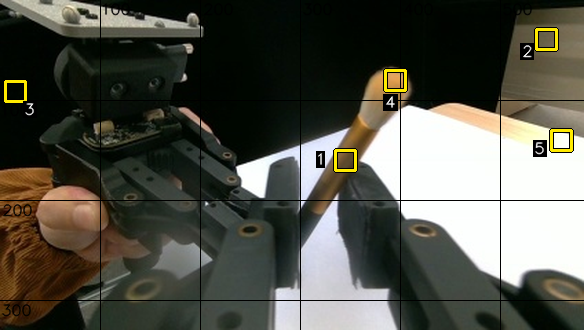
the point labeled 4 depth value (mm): 71
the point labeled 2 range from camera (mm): 1246
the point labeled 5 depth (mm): 413
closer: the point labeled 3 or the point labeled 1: point labeled 1
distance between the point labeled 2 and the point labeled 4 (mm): 1649
